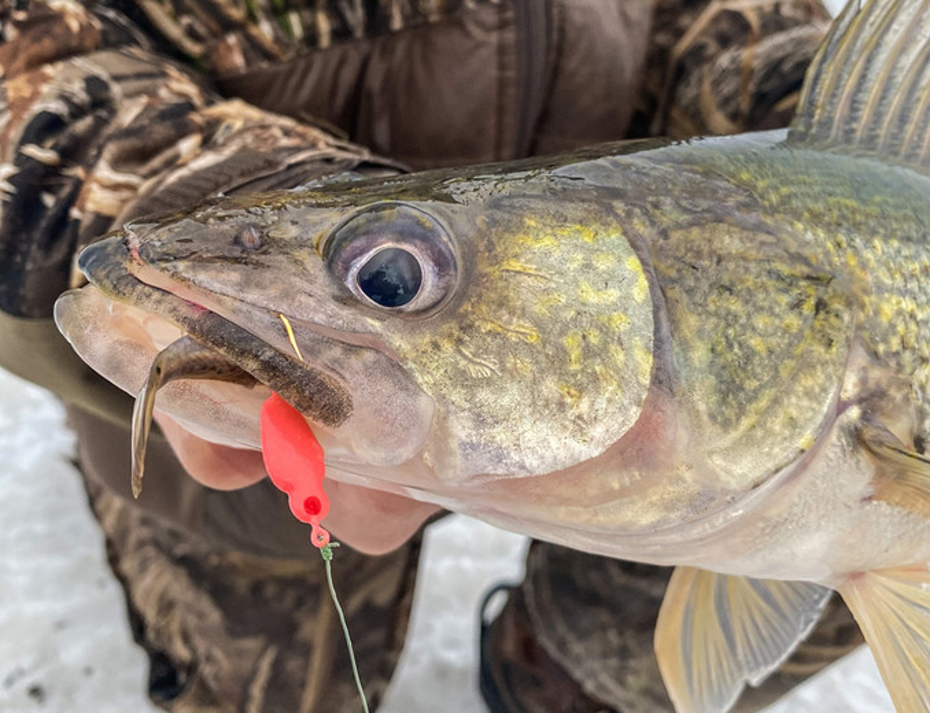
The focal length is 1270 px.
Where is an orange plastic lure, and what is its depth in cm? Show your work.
Pixel: (295, 464)
Endpoints: (272, 392), (323, 546)
Apparent size = √((323 − 272)² + (546 − 392)²) = 162 px
Physical size ≈ 2.9 cm
Distance from the camera = focal length × physical size / apparent size = 1270 × 2.9 / 162 = 22.7 cm
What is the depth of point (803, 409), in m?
0.26
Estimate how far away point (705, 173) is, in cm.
26.6
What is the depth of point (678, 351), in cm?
24.6
